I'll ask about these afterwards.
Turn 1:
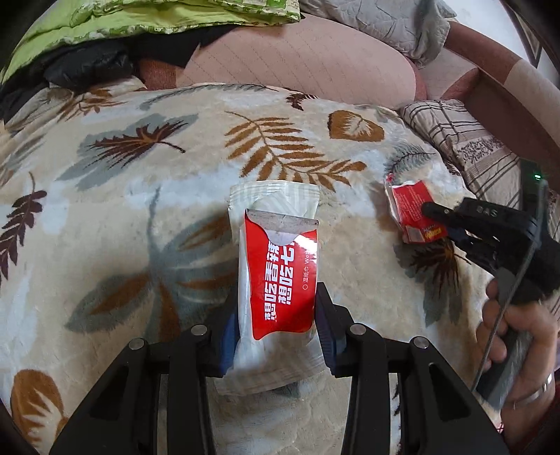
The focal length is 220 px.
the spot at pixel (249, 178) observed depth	0.18 m
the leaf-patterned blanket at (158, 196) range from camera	0.15 m
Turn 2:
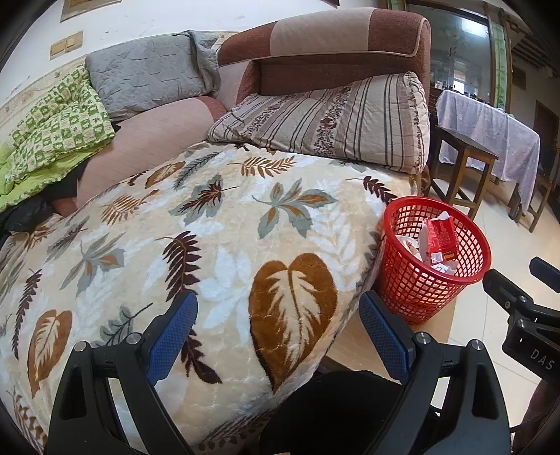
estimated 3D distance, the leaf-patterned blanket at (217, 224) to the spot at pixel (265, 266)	0.12 m
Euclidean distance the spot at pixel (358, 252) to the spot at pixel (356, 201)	0.11 m
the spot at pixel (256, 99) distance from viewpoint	0.79 m
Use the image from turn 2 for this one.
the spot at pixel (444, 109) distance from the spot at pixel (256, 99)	1.40 m
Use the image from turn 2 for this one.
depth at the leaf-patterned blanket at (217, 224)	0.34 m
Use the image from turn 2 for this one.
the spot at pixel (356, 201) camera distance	0.36 m
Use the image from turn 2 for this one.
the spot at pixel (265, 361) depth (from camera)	0.19 m
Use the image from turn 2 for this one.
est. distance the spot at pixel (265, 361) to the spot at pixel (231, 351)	0.03 m
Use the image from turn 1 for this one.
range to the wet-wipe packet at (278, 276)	0.10 m
